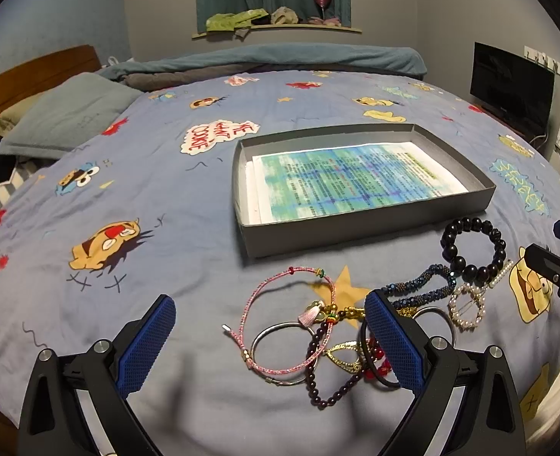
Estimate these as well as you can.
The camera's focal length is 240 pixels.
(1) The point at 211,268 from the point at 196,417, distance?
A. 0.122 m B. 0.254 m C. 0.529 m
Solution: A.
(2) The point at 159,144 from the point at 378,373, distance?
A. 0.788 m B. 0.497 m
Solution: B.
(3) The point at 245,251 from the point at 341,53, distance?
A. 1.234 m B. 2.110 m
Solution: A.
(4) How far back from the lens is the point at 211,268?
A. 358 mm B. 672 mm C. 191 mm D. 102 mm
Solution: C.
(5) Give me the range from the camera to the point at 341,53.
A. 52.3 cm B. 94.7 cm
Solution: B.
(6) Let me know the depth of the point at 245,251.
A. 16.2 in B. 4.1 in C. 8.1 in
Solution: C.
